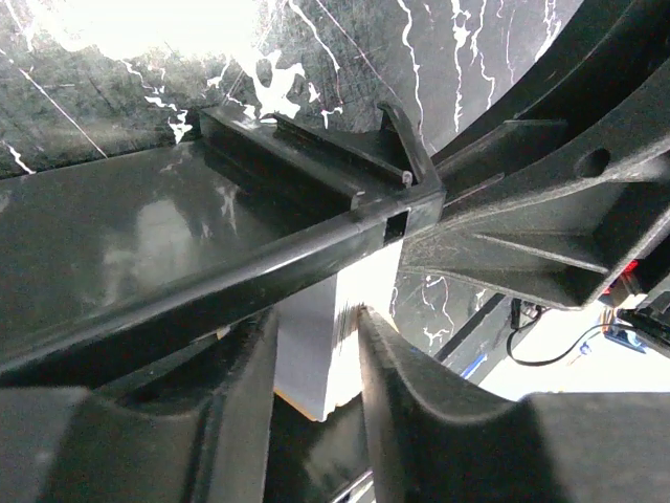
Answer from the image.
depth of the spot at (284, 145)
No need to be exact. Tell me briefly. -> The depth is 5 inches.
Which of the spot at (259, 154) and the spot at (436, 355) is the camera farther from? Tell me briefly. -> The spot at (436, 355) is the farther one.
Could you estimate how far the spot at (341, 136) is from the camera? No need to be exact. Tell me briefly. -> It's 5 inches away.
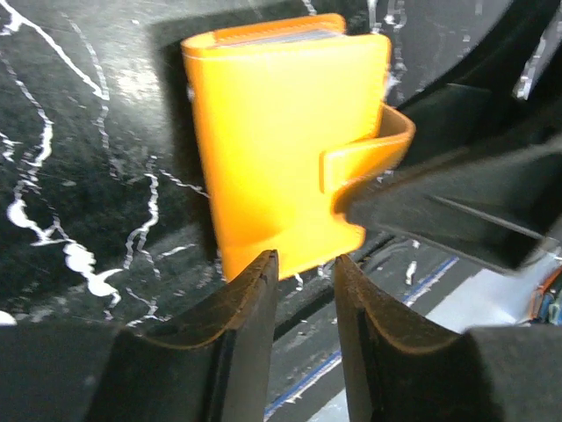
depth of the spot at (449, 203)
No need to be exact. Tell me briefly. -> The depth is 6 inches.
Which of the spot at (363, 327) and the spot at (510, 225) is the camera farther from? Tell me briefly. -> The spot at (510, 225) is the farther one.
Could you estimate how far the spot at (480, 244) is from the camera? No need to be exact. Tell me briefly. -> It's 6 inches away.
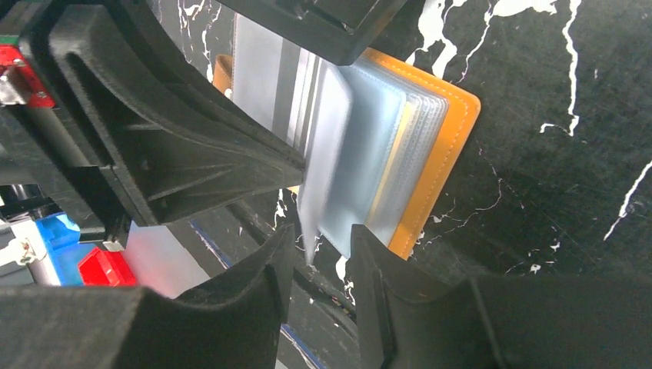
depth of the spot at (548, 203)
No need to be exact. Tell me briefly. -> The depth is 5 inches.
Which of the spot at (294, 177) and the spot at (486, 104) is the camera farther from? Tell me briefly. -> The spot at (294, 177) is the farther one.
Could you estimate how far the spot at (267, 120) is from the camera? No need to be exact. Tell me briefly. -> It's 8 inches away.
